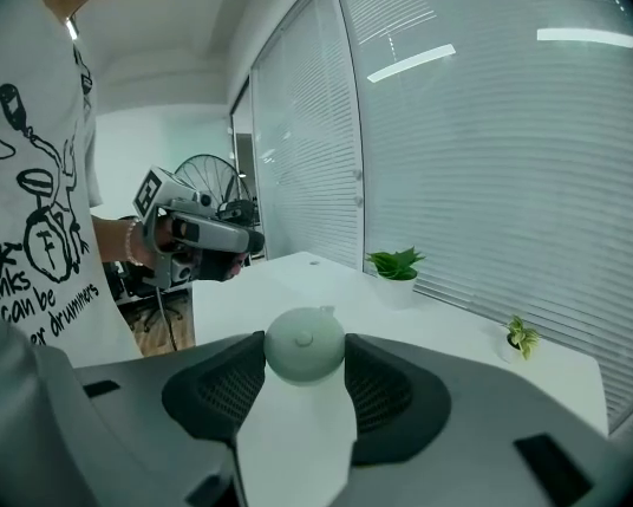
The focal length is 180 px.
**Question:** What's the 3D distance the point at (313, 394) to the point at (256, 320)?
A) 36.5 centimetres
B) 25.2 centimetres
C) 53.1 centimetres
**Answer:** B) 25.2 centimetres

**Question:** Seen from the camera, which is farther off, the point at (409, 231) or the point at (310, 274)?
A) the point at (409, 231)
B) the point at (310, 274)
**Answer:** B) the point at (310, 274)

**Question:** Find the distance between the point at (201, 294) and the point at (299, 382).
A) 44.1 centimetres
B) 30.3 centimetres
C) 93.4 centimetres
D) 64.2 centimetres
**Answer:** D) 64.2 centimetres

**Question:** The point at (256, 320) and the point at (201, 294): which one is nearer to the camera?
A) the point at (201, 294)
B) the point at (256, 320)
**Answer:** B) the point at (256, 320)

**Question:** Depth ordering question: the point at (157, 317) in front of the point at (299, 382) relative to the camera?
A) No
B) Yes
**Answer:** A) No

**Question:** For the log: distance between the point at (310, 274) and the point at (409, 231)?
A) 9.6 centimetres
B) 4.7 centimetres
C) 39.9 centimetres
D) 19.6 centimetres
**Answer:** C) 39.9 centimetres

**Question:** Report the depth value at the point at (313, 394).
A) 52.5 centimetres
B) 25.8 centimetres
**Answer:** B) 25.8 centimetres

